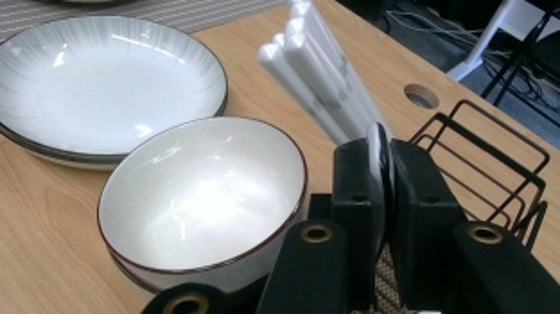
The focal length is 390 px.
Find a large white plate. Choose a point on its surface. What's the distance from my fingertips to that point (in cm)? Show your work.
Where the fingertips would meet: pixel (369, 178), depth: about 11.2 cm
Large white plate: pixel (92, 81), depth: about 34.6 cm
Forward = object depth - fingertip depth = 34.6 - 11.2 = 23.4 cm
Right of the fingertips: about -22.9 cm
Down from the fingertips: about -7.2 cm
Total distance = sqrt(forward^2 + right^2 + down^2) = sqrt(23.4^2 + (-22.9)^2 + (-7.2)^2) = 33.5 cm
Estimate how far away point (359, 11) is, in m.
1.88
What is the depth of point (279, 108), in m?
0.41
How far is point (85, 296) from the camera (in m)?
0.24
